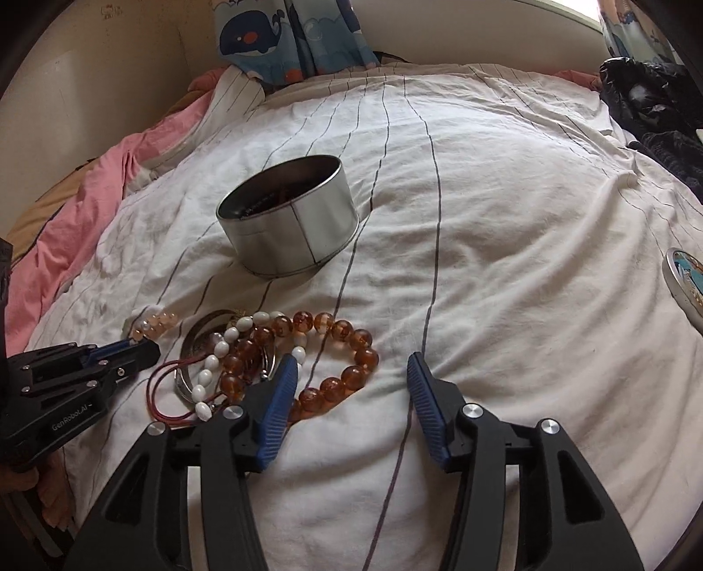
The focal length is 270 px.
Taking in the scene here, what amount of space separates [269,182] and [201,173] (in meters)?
0.237

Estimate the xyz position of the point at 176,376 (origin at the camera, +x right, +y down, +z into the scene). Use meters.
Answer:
(-0.105, 0.049, 0.132)

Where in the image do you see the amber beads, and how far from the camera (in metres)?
(351, 346), 0.135 metres

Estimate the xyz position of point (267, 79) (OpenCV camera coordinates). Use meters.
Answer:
(-0.290, -0.734, 0.670)

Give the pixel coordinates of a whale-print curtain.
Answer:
[281, 34]

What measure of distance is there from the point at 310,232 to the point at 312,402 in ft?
0.328

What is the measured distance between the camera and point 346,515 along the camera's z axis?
7.6 cm

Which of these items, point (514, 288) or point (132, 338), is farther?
point (132, 338)

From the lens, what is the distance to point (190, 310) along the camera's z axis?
6.79 inches

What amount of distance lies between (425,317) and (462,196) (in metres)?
0.108

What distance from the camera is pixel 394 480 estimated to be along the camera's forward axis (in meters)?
0.084

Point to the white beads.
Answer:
(219, 351)

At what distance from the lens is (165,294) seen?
7.27 inches

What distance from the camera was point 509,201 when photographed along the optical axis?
0.169 meters

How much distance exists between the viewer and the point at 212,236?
0.216 metres

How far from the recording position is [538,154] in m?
0.216

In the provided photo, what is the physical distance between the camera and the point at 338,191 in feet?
0.546

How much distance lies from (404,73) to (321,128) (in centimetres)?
49.0

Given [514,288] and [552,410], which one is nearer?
[552,410]

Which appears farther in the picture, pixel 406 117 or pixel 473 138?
pixel 406 117
